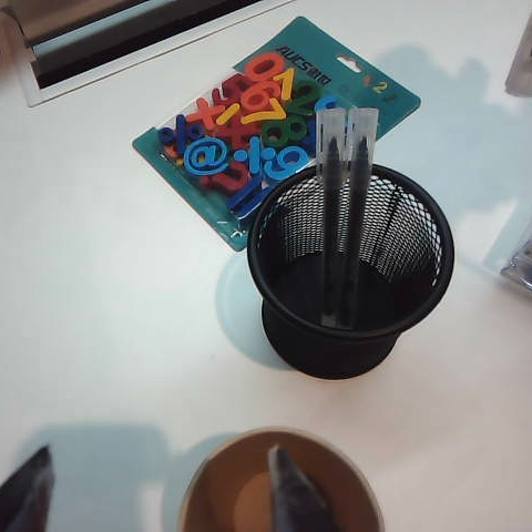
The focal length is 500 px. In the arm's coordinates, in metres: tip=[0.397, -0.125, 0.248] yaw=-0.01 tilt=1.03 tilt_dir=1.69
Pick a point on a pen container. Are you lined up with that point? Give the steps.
Pen container: at (329, 353)
Going straight down, the gripper lands at: (264, 522)
Offset right in the image ≈ 0.041 m
Offset up in the image ≈ 0.080 m
Image right, in the arm's axes = (cos(yaw), sin(yaw)) = (cos(-0.01), sin(-0.01)) = (1.000, -0.010)
Image up, in the arm's axes = (-sin(yaw), cos(yaw)) = (0.010, 1.000)
Move = offset right × image right + offset up × image up = 0.041 × (1.000, -0.010) + 0.080 × (0.010, 1.000) = (0.042, 0.080) m
Target = tip + move = (0.397, -0.125) + (0.042, 0.080) = (0.439, -0.045) m
Length of the move = √(0.042² + 0.080²) = 0.090 m
Lined up (within 0.02 m)? 0.090 ≥ 0.02, so no
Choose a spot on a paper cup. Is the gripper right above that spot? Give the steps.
Paper cup: at (226, 504)
Going straight down, the gripper lands at: (264, 522)
Offset right in the image ≈ -0.017 m
Offset up in the image ≈ 0.006 m
Image right, in the arm's axes = (cos(yaw), sin(yaw)) = (cos(-0.01), sin(-0.01)) = (1.000, -0.010)
Image up, in the arm's axes = (-sin(yaw), cos(yaw)) = (0.010, 1.000)
Move = offset right × image right + offset up × image up = -0.017 × (1.000, -0.010) + 0.006 × (0.010, 1.000) = (-0.017, 0.006) m
Target = tip + move = (0.397, -0.125) + (-0.017, 0.006) = (0.380, -0.119) m
Length of the move = √((-0.017)² + 0.006²) = 0.018 m
Lined up (within 0.02 m)? 0.018 < 0.02, so yes
